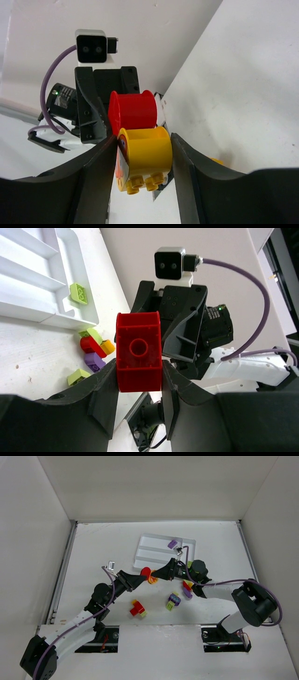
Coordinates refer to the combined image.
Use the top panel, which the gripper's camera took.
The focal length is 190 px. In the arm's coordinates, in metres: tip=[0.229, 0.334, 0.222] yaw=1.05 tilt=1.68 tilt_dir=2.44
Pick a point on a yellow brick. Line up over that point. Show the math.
Yellow brick: pixel (146, 154)
Going straight down, the gripper lands at: (294, 198)
Offset right in the image ~ 0.011 m, ignoring height (the point only appears left of the landing spot because of the viewpoint)
Offset up in the image ~ -0.028 m, ignoring height (the point only appears above the landing spot because of the viewpoint)
Image right, in the arm's axes = (cos(yaw), sin(yaw)) = (cos(1.05), sin(1.05)) = (0.498, 0.867)
Image up, in the arm's axes = (-sin(yaw), cos(yaw)) = (-0.867, 0.498)
Move = offset right * image right + offset up * image up = 0.011 * (0.498, 0.867) + (-0.028) * (-0.867, 0.498) = (0.030, -0.004) m
Target = tip + move = (0.229, 0.334) + (0.030, -0.004) = (0.259, 0.330) m
Distance to move = sqrt(0.030**2 + (-0.004)**2) = 0.030 m
Lined up already (within 0.02 m)? 0.030 >= 0.02, so no
